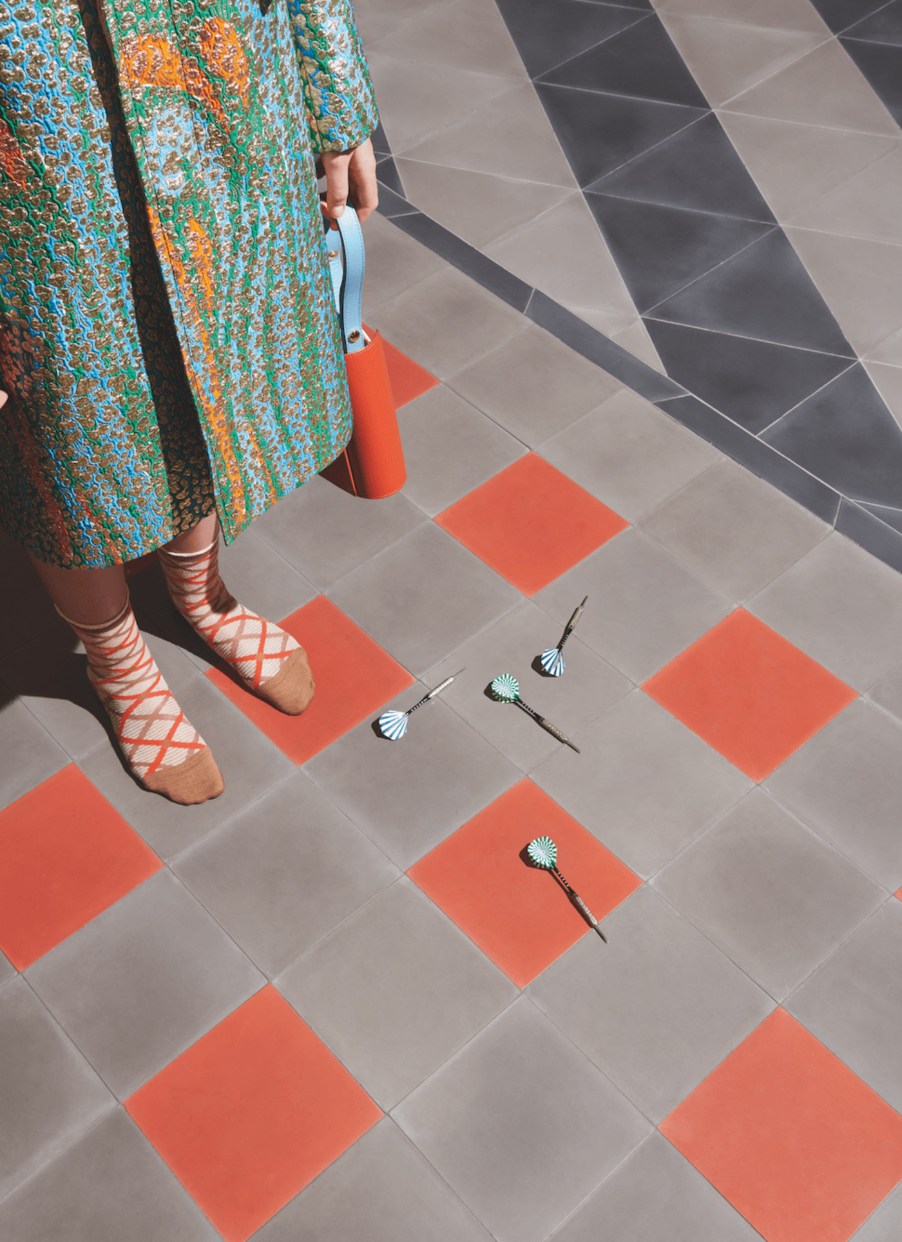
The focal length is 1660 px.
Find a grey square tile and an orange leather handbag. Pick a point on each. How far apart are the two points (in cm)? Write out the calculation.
Grey square tile: pixel (651, 1003), depth ≈ 187.3 cm
Orange leather handbag: pixel (363, 379), depth ≈ 180.8 cm
Gap in the image plane ≈ 76.7 cm
Depth gap = 187.3 − 180.8 = 6.5 cm
Distance = √(gap in the image plane² + depth gap²) = √(76.7² + 6.5²) = 77.0 cm
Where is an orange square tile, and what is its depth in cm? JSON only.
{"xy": [520, 887], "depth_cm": 195.7}
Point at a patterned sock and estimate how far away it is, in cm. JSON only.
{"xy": [147, 713], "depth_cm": 202.7}
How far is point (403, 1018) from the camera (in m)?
1.87
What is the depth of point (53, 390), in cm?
150.6
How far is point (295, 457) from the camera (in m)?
1.72
